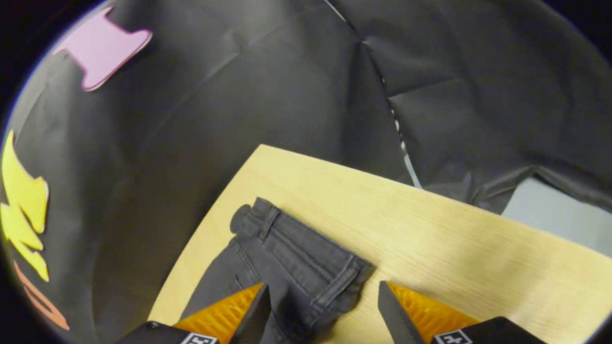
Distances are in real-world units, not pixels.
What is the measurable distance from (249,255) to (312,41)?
497mm

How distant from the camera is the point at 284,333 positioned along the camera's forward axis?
120 mm

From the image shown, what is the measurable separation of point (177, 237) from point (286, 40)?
525 mm

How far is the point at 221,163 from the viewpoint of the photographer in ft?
1.376

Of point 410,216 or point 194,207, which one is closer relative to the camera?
point 410,216

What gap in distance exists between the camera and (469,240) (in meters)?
0.116

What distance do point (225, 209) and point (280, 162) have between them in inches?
5.32

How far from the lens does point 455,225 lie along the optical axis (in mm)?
131

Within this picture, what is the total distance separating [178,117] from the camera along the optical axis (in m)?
0.345

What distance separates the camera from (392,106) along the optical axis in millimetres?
591

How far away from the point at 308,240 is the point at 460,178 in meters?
0.760

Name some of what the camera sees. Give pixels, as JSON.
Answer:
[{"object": "pale panel", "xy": [567, 219]}]

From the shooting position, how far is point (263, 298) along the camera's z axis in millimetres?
118

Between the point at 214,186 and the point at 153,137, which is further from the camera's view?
the point at 214,186

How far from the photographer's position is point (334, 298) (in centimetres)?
12.4

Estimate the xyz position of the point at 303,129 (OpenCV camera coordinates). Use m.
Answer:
(-0.005, -0.109, 0.489)

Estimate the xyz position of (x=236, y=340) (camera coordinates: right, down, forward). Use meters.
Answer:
(-0.033, 0.081, 0.065)
